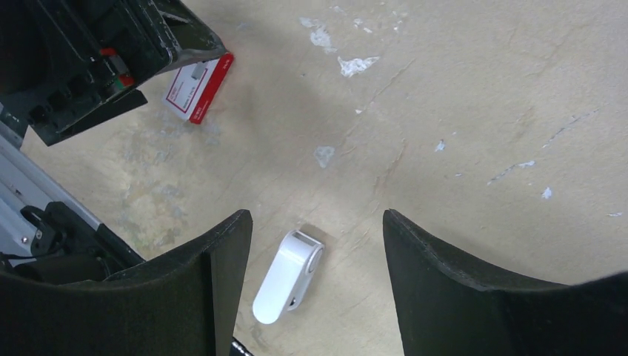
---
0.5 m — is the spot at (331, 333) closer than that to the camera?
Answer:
Yes
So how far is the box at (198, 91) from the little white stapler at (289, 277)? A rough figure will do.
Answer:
~0.17 m
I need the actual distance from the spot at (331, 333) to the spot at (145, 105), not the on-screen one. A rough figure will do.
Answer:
~0.27 m
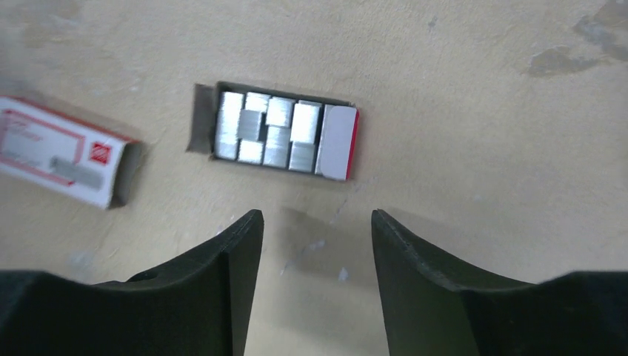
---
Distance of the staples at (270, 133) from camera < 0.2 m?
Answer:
Yes
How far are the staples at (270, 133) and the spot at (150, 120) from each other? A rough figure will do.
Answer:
~0.07 m
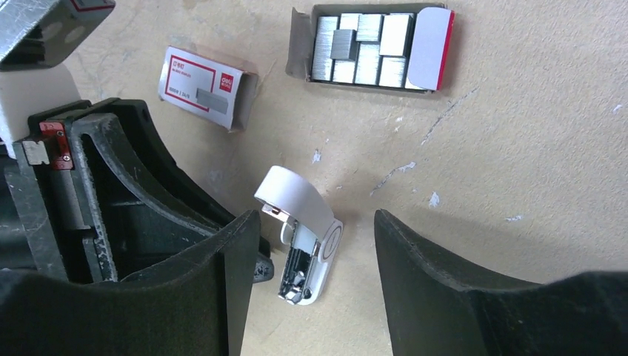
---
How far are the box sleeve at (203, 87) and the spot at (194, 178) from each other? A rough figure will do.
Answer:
~0.07 m
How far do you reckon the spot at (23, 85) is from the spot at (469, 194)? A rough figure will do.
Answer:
~0.20 m
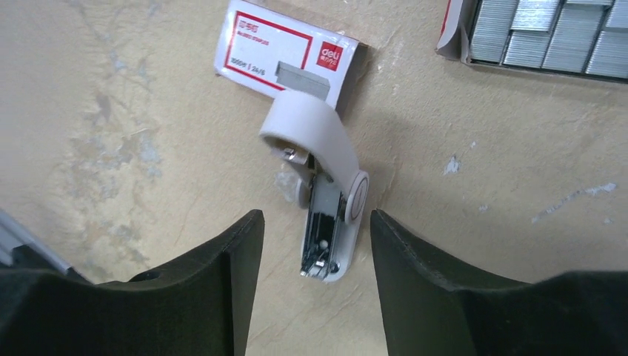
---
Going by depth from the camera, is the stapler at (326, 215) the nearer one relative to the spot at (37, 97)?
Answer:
Yes
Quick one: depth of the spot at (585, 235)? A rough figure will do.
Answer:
~0.13 m
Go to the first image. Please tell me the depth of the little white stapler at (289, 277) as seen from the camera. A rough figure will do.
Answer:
~0.22 m
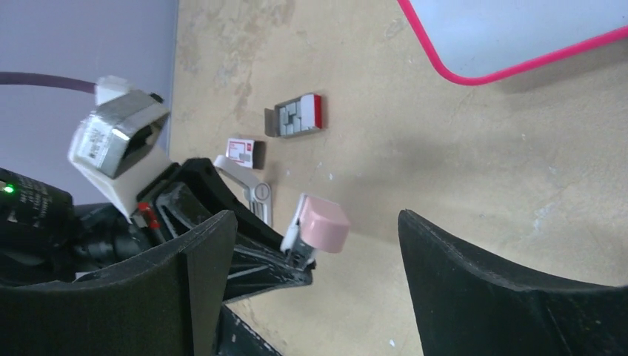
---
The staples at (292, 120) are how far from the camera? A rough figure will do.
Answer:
~0.37 m
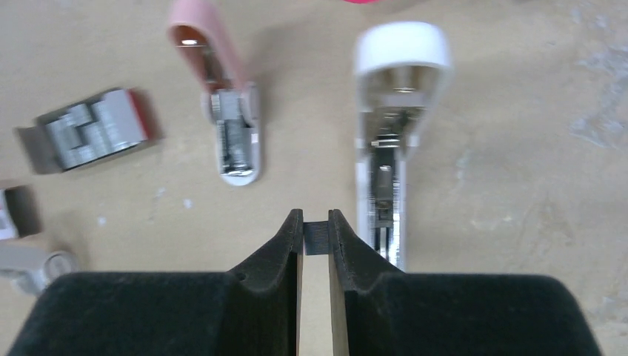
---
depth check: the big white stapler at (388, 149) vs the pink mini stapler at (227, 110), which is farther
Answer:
The pink mini stapler
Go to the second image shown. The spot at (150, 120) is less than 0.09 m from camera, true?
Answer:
No
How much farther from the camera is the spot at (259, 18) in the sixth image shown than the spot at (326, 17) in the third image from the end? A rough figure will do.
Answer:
0.05 m
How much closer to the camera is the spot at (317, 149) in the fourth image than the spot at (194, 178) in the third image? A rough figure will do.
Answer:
0.15 m
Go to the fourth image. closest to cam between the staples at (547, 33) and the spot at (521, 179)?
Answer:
The staples at (547, 33)
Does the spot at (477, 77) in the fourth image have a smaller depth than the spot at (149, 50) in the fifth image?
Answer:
Yes
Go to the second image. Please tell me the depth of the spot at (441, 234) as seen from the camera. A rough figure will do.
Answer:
~0.17 m
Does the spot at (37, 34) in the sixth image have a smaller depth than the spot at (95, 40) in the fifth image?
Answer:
Yes
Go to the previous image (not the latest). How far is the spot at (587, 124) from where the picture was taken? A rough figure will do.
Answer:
~0.19 m
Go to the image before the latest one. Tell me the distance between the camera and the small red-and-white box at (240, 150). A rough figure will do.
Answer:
~0.43 m
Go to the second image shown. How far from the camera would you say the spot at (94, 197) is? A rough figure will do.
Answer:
~0.16 m
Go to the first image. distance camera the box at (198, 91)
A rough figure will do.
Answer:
~0.27 m
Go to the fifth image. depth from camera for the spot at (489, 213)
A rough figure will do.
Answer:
~0.22 m
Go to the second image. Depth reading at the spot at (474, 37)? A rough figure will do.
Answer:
~0.16 m
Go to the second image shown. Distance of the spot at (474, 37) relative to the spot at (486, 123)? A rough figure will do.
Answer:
~0.04 m
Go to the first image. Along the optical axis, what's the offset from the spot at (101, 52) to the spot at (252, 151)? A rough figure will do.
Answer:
~0.12 m
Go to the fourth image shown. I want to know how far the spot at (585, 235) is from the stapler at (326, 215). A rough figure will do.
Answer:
~0.11 m
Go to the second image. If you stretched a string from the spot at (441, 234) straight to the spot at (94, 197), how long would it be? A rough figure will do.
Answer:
~0.18 m
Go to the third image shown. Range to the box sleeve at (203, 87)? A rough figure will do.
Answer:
~0.21 m
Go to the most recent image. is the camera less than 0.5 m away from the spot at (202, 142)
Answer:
Yes
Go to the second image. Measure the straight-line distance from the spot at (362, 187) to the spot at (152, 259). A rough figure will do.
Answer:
~0.12 m
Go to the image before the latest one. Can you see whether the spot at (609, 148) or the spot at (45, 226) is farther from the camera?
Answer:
The spot at (45, 226)
